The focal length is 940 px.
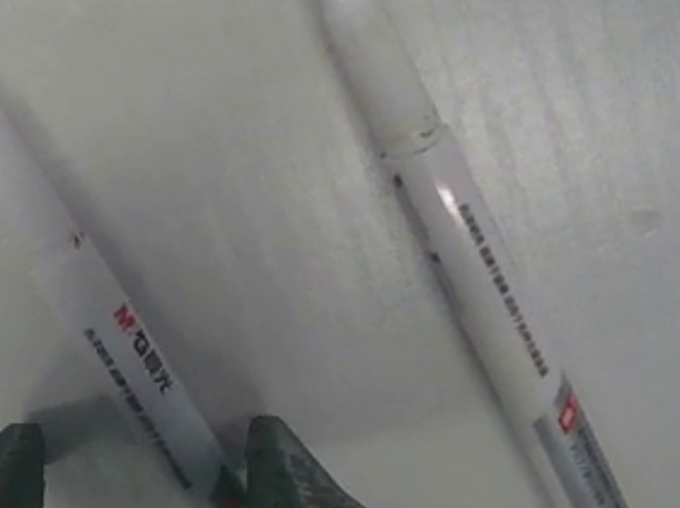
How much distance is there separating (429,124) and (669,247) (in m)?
0.046

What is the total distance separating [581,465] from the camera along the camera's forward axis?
0.154 meters

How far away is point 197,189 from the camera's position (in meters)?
0.132

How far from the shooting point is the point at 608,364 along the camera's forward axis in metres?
0.156

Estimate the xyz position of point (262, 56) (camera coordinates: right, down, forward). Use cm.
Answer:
(-1.1, -2.6, 12.7)

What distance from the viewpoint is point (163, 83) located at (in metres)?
0.126

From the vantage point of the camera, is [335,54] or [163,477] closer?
[335,54]

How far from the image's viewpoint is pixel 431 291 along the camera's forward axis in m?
0.145

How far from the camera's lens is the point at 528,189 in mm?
142

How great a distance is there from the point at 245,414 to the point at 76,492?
0.101 ft

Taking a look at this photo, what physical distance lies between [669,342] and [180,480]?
8.0 centimetres

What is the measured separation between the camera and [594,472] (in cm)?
15.5

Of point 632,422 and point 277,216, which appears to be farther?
point 632,422

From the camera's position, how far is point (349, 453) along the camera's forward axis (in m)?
0.154

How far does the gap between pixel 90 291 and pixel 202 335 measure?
0.018 meters

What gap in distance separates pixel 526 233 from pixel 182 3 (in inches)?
2.38

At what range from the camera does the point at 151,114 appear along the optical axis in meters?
0.127

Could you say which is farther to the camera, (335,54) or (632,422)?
(632,422)

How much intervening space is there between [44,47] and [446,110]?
0.182ft

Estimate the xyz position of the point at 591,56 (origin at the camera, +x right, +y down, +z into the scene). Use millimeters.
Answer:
(34, -27, 136)

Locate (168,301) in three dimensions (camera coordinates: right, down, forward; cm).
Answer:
(-2.6, 0.7, 13.8)
